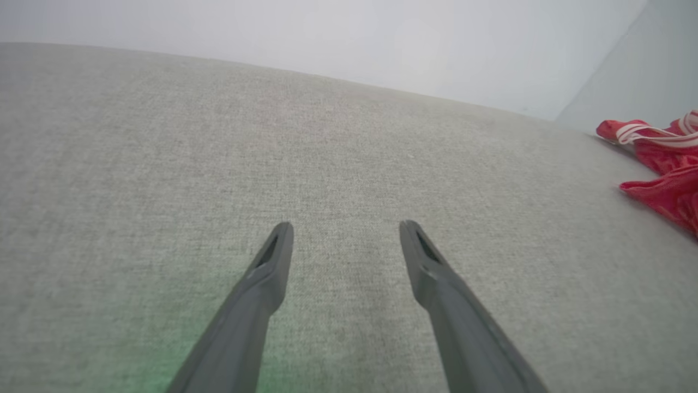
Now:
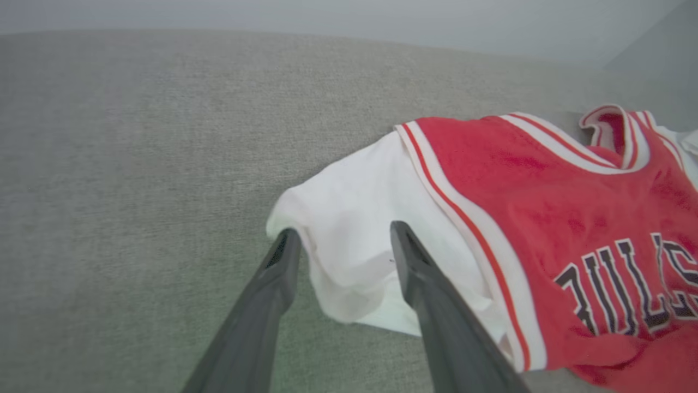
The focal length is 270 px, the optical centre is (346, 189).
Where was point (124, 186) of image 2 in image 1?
[53, 94]
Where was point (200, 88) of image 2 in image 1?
[145, 55]
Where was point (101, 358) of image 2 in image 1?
out of view
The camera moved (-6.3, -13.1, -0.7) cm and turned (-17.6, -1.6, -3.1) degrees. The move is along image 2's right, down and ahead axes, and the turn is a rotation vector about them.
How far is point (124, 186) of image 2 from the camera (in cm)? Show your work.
Same point in image 1: (53, 94)
Lens distortion: too large to triangulate
Depth ≈ 16.3 cm
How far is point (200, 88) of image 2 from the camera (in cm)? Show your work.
Same point in image 1: (145, 55)
Lens distortion: too large to triangulate
Depth ≈ 21.2 cm
